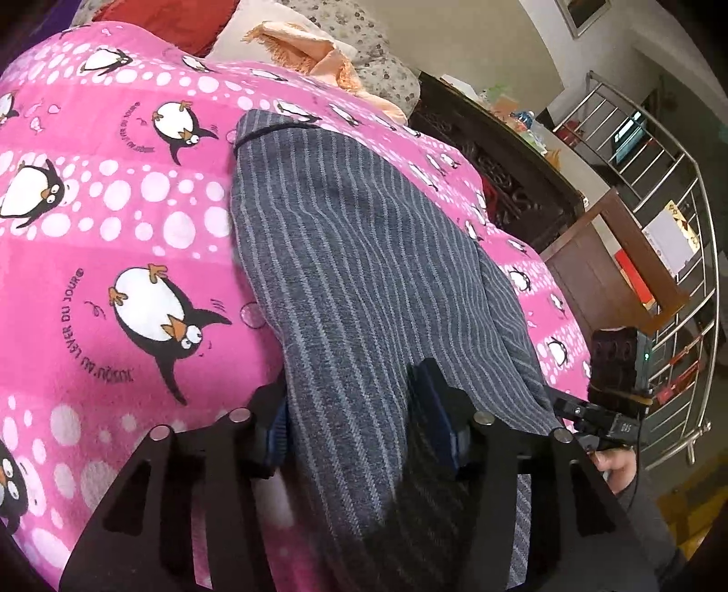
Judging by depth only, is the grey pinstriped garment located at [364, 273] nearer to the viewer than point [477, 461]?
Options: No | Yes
No

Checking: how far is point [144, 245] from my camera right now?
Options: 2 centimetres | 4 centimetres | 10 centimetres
10 centimetres

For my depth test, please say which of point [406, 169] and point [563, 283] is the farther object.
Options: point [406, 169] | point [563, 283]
point [563, 283]

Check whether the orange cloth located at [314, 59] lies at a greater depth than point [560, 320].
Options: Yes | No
Yes

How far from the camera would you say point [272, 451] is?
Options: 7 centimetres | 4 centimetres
7 centimetres

